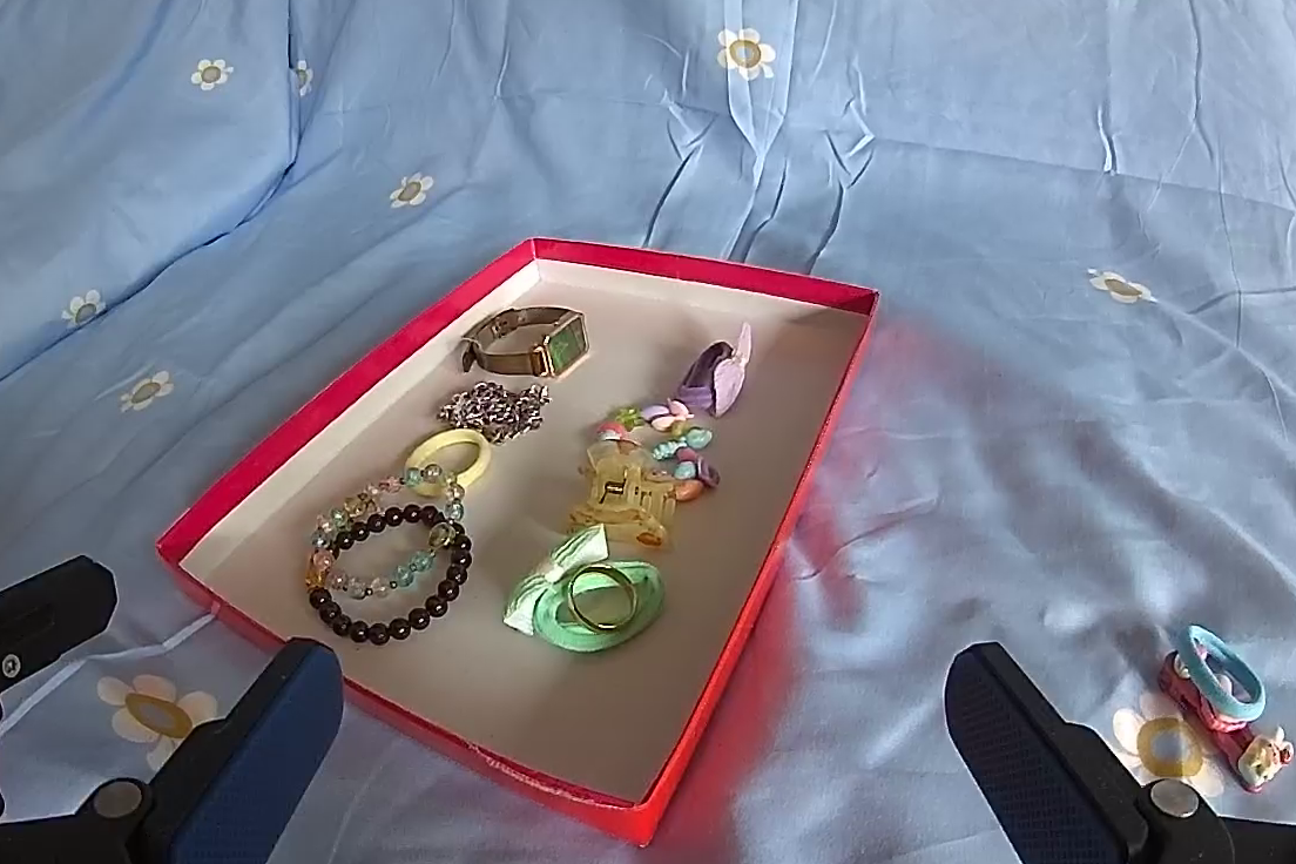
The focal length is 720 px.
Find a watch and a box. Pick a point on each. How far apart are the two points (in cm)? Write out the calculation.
Watch: at (562, 348), depth ≈ 35.1 cm
Box: at (595, 735), depth ≈ 19.6 cm
Gap across the image ≈ 13.2 cm
Depth gap = 35.1 - 19.6 = 15.5 cm
Straight-line distance = sqrt(gap across the image^2 + depth gap^2) = sqrt(13.2^2 + 15.5^2) = 20.4 cm
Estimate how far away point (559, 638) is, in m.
0.217
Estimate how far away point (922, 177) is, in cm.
46.8
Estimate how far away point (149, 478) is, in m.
0.302
